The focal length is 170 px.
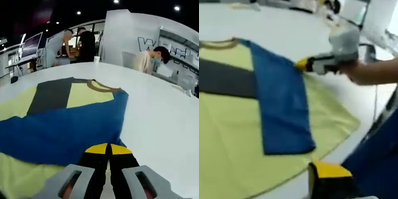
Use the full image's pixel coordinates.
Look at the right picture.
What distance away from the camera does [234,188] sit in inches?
6.87

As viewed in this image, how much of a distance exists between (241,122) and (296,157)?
0.105m

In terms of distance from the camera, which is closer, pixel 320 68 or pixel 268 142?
pixel 268 142

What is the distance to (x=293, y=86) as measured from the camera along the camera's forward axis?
38.6cm

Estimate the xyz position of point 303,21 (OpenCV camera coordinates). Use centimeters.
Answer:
(7.2, -59.0, 118.7)

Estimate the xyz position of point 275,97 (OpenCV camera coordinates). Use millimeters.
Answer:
(-48, -5, 336)

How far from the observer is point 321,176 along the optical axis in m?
0.095

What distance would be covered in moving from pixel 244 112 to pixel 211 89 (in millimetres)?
81

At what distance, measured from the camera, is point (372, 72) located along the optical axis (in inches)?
15.15

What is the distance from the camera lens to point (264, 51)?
47.7 cm

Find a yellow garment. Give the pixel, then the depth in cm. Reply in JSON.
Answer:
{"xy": [218, 138], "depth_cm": 21.7}

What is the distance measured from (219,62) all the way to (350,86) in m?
0.402

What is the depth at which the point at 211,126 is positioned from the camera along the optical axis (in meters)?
0.225

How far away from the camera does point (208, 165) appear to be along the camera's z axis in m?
0.180

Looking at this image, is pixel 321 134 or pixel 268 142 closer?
pixel 268 142

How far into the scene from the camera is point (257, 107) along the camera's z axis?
299 mm

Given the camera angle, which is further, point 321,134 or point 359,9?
point 359,9

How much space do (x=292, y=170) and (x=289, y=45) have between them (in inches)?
19.83
